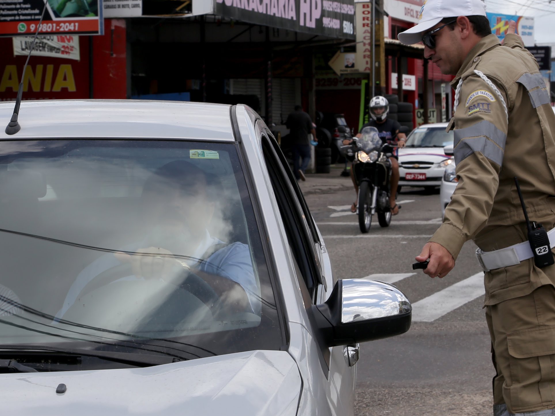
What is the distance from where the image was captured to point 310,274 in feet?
11.1

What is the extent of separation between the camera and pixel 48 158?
304 cm

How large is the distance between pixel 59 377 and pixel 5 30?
20.0 m

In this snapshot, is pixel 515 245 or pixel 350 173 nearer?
pixel 515 245

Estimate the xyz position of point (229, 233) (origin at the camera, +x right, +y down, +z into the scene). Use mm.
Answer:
(-133, 69, 2877)

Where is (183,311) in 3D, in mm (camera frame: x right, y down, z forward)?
(-244, 267, 2700)

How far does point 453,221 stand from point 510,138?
56cm

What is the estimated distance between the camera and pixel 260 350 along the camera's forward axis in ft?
8.22

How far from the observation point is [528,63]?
3.61 metres

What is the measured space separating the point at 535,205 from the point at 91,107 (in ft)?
5.01

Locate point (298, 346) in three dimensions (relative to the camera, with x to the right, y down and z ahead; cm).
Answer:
(5, 34, 254)

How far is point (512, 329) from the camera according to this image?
3.45 metres

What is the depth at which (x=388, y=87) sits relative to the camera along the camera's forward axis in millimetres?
34745

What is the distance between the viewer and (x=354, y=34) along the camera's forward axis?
3102 cm

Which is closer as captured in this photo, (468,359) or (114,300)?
(114,300)

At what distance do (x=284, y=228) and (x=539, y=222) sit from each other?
991 millimetres

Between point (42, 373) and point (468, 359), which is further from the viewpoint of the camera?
point (468, 359)

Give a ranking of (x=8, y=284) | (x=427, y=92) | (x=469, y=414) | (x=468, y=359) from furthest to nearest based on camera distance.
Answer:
(x=427, y=92) → (x=468, y=359) → (x=469, y=414) → (x=8, y=284)

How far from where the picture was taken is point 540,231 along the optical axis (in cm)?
345

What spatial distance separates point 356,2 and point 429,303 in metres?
24.3

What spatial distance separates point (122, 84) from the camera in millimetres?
25009

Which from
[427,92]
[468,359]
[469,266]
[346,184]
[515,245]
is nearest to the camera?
[515,245]

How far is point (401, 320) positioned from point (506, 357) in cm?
80
